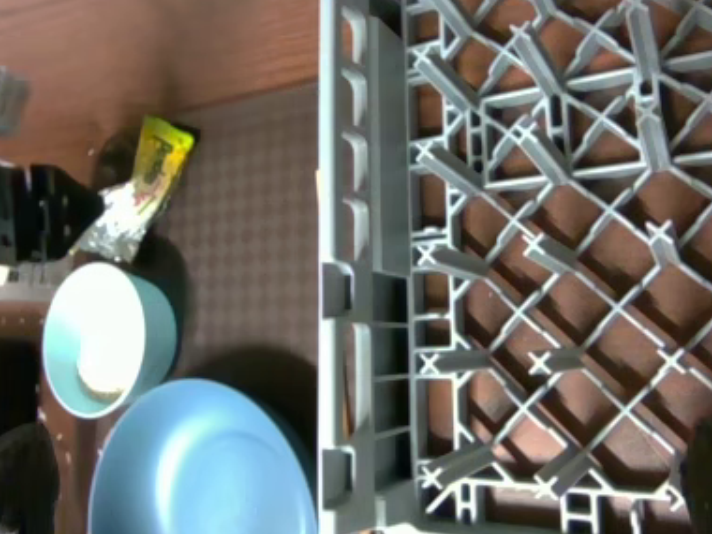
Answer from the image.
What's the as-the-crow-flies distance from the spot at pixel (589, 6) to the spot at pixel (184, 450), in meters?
0.417

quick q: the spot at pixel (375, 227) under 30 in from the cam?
yep

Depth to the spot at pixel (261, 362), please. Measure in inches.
17.9

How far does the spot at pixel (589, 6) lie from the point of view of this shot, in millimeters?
358

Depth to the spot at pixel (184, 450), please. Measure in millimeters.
469

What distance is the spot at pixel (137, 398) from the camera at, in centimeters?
47.4

